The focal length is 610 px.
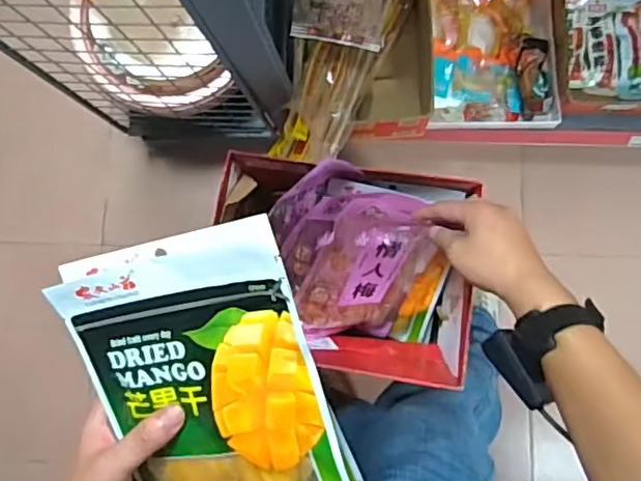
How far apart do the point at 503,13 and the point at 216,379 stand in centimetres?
111.0

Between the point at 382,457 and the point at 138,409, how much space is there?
0.988 ft

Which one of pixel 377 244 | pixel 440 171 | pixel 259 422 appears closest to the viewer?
pixel 259 422

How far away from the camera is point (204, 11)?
65.4cm

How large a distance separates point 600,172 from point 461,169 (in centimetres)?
30.1

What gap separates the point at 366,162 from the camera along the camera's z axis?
146.3 centimetres

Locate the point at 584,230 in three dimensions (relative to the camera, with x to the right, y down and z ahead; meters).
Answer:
(0.610, -0.033, 1.445)

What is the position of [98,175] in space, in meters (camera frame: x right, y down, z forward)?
(-0.532, -0.162, 1.431)

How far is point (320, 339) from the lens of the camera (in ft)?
2.59

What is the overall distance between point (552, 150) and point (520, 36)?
11.54 inches

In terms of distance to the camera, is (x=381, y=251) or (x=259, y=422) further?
(x=381, y=251)

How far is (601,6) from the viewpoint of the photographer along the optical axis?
1.24 m

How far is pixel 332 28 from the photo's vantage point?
3.531 ft

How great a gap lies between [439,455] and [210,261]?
0.38m

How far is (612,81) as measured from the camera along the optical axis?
1254 millimetres

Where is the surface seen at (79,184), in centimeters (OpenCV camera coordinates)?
(-58.1, -14.2, 143.6)

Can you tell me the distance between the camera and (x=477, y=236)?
22.57 inches

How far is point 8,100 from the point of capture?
1402 millimetres

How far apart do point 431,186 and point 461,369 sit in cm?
20.9

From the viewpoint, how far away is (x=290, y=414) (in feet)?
1.46

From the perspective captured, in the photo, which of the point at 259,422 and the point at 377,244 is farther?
the point at 377,244

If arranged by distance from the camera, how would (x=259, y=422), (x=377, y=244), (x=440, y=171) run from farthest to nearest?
(x=440, y=171) > (x=377, y=244) > (x=259, y=422)
